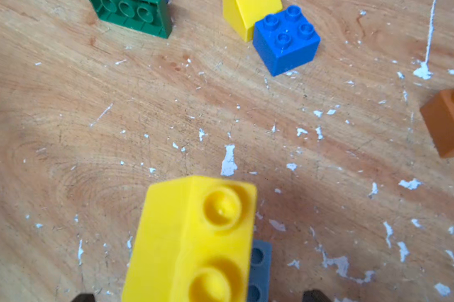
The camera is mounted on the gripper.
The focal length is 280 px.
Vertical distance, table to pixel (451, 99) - 1.8cm
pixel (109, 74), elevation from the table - 0.0cm
